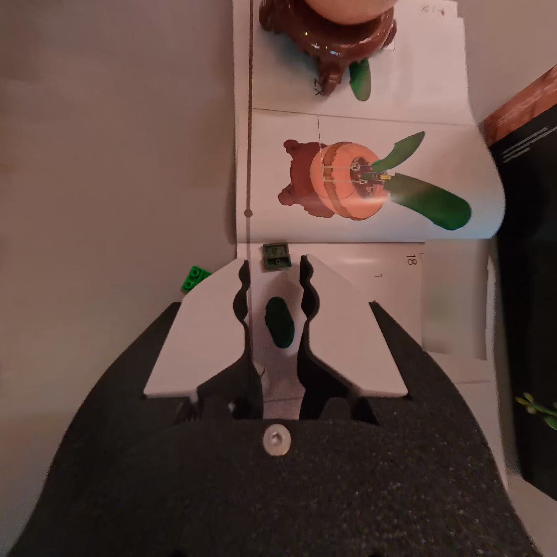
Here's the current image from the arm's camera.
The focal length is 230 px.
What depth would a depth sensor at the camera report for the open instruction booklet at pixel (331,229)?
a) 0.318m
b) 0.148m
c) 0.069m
b
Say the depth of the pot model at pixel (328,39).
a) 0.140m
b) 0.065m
a
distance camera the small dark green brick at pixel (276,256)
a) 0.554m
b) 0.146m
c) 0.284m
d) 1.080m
b
